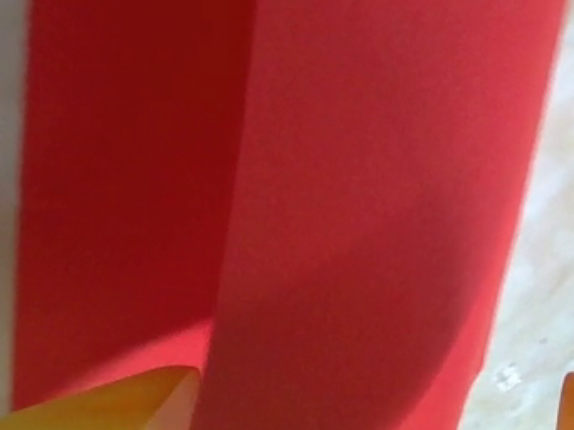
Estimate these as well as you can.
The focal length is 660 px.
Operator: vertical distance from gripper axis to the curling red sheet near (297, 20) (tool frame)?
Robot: About 4.8 centimetres up.
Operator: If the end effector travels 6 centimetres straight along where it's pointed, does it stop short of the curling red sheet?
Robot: no
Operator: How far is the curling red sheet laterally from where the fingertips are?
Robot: For the curling red sheet: 1.3 centimetres left.
